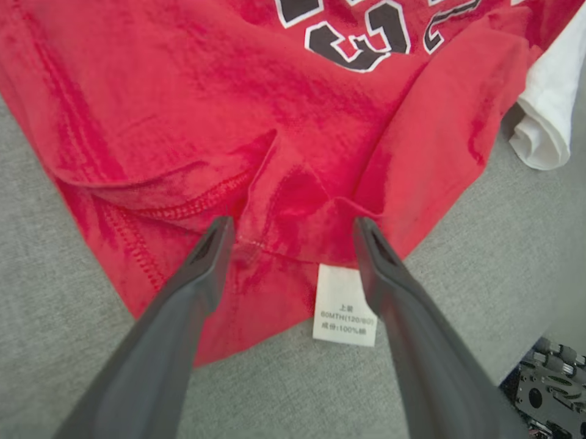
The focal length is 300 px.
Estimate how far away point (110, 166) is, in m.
0.122
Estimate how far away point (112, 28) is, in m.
0.132
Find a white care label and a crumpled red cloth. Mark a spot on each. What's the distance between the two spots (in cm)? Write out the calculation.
White care label: pixel (343, 305), depth ≈ 12.7 cm
Crumpled red cloth: pixel (290, 207), depth ≈ 13.5 cm
Offset in the image plane ≈ 4.8 cm
Depth offset = 13.5 - 12.7 = 0.8 cm
Distance = √(offset in the image plane² + depth offset²) = √(4.8² + 0.8²) = 4.9 cm
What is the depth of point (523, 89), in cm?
18.0
